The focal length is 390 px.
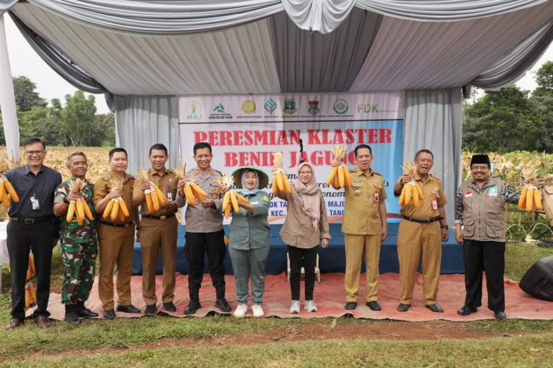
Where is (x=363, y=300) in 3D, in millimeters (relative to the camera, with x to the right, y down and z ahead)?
(1038, 1397, 4621)

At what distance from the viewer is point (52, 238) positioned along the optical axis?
12.4 ft

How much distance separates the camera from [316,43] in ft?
14.1

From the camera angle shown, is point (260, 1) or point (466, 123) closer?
point (260, 1)

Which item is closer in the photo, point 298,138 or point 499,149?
point 298,138

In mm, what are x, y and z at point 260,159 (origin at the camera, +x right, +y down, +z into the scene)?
(-276, -422, 6559)

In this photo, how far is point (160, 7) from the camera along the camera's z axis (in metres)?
3.28

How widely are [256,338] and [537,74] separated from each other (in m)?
34.4

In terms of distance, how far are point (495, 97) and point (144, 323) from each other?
2987 centimetres

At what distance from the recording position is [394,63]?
4855 mm

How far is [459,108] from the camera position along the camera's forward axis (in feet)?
20.6

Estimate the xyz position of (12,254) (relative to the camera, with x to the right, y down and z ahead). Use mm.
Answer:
(-2535, 678, 3713)

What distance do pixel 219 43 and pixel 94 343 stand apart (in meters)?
3.17

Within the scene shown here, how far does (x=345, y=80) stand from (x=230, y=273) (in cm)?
336

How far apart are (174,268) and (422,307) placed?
2824 millimetres

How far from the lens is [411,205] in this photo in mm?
4160

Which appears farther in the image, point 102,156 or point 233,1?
point 102,156

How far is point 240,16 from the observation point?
10.7 feet

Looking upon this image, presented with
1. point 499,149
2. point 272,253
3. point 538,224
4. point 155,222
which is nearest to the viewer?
point 155,222

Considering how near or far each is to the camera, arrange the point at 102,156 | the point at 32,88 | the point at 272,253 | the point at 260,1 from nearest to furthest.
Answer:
the point at 260,1 < the point at 272,253 < the point at 102,156 < the point at 32,88

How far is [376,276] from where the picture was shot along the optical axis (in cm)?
434

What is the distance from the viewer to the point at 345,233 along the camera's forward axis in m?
4.35

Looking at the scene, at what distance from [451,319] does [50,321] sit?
412 cm
